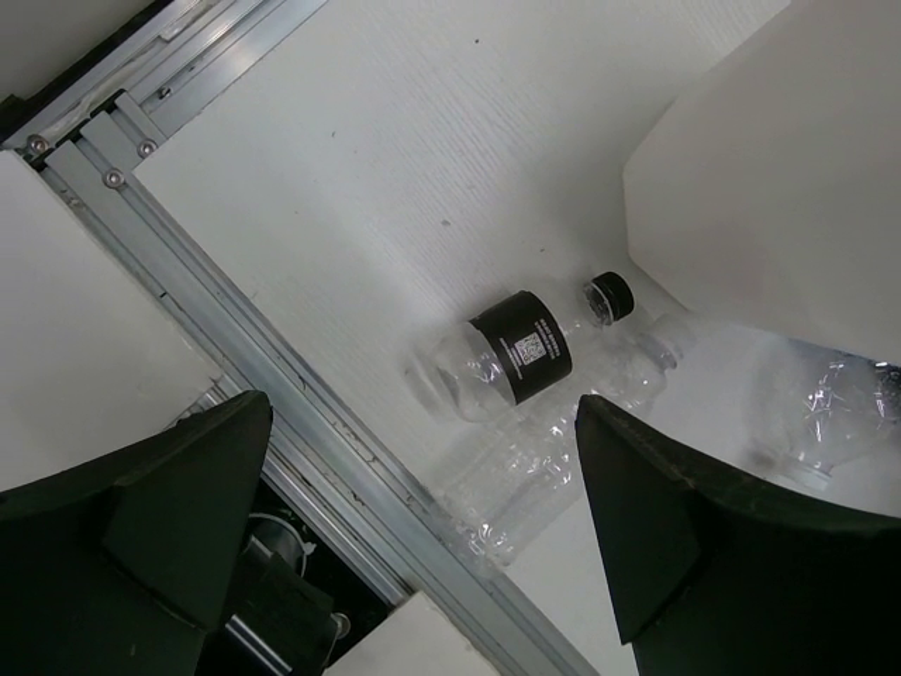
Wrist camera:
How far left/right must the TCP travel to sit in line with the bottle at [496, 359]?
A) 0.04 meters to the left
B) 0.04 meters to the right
B
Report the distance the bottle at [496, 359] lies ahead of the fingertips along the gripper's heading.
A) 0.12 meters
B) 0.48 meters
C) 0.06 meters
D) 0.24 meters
A
